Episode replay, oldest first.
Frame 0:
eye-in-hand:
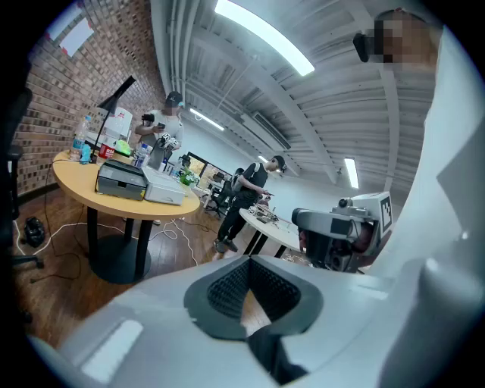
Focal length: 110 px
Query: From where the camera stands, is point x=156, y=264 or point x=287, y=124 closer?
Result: Point x=156, y=264 is in front.
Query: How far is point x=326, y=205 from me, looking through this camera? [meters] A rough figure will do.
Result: It's roughly 3.6 meters from the lens.
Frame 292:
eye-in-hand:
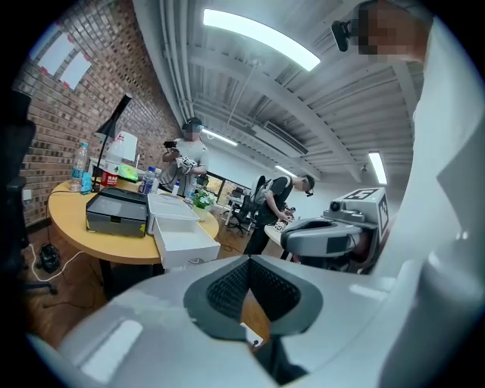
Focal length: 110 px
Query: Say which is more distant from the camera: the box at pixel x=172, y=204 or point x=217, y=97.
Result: Farther: point x=217, y=97
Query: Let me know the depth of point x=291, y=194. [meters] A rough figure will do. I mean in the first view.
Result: The camera is 4.8 meters from point x=291, y=194.
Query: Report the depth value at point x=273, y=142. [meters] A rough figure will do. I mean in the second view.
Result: It's 3.0 meters away.
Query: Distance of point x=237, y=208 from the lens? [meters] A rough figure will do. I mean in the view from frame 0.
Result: Approximately 1.7 meters.
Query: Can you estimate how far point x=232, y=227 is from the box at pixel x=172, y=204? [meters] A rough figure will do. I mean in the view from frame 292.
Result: Roughly 2.8 meters in a straight line.
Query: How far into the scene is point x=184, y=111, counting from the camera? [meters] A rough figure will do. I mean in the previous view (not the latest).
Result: 3.3 meters, roughly.
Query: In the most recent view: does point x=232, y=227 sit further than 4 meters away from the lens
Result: No.
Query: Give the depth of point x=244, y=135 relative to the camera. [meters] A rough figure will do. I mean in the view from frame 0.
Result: Roughly 4.2 meters from the viewpoint.
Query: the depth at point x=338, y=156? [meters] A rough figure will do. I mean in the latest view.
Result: 2.2 meters from the camera.
